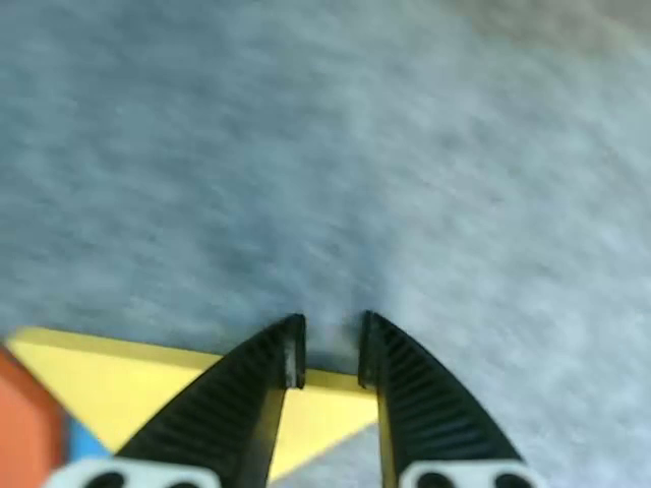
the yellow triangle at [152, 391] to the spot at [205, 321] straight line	2.1 cm
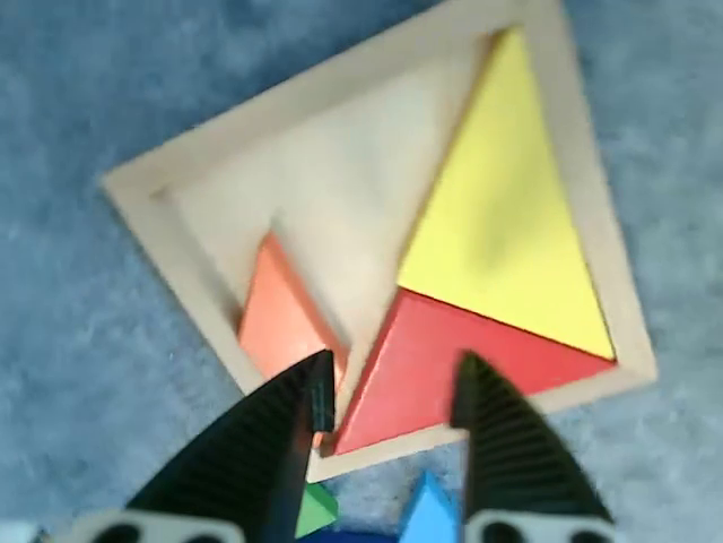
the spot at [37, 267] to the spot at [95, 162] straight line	4.3 cm
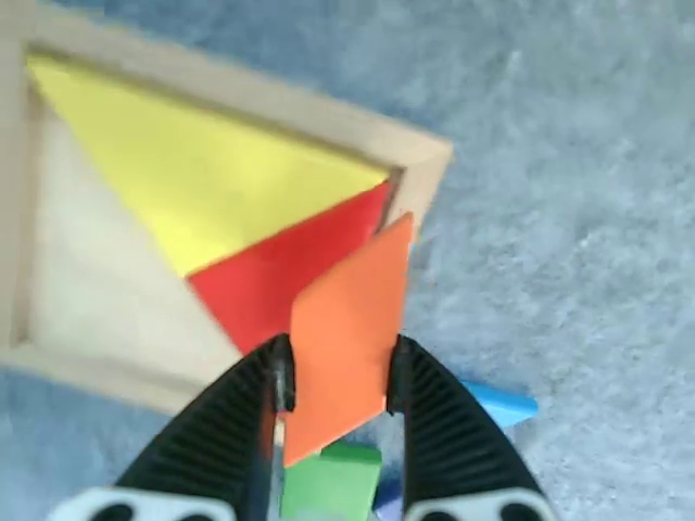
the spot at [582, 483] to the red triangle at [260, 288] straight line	14.9 cm
